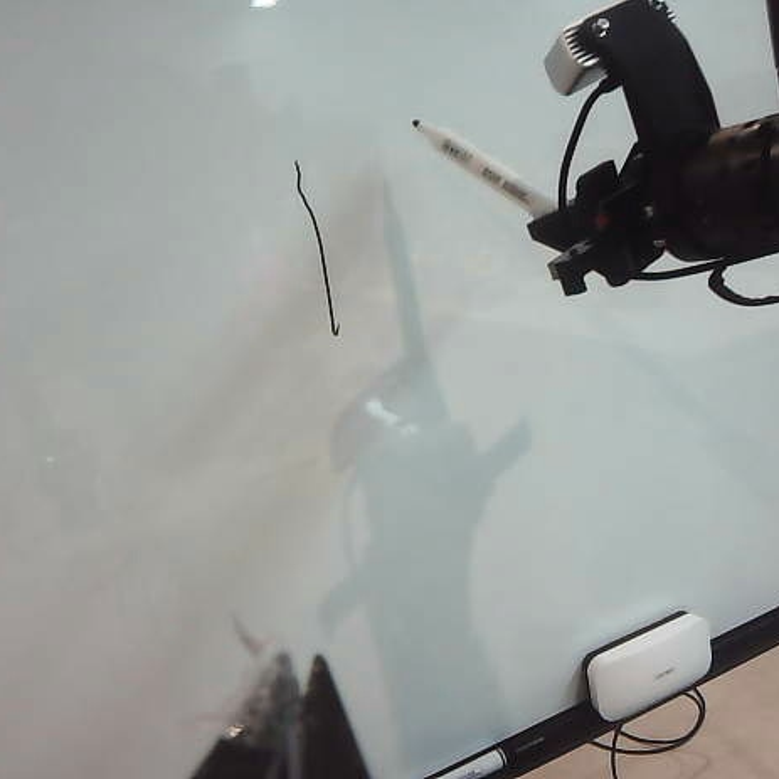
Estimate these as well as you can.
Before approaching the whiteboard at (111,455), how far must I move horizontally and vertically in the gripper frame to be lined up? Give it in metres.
0.166 meters left / 0.211 meters down
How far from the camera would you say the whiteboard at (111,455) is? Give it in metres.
0.505 meters
